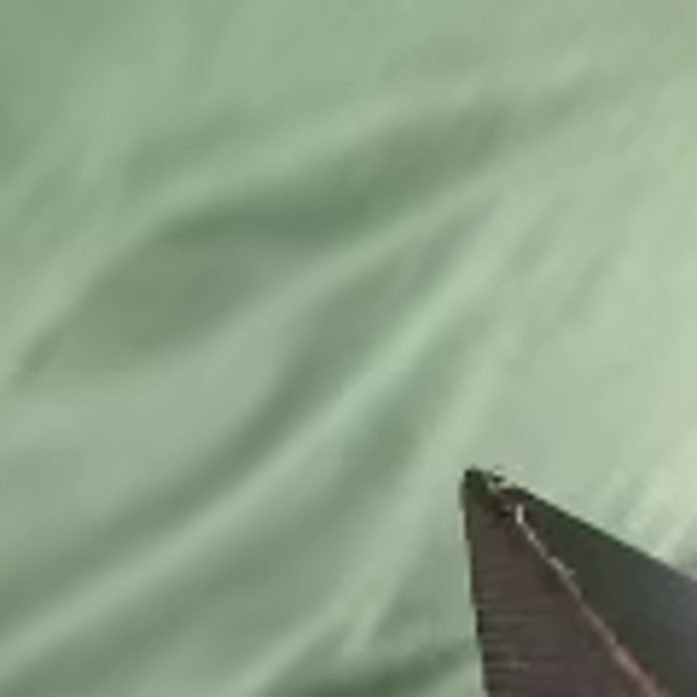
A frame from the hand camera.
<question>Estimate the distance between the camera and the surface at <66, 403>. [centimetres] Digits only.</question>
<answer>22.2</answer>
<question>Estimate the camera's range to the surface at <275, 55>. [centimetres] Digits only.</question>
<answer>20.0</answer>
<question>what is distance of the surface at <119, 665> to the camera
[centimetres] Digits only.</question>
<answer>27.8</answer>
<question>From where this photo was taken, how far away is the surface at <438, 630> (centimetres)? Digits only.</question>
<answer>33.9</answer>
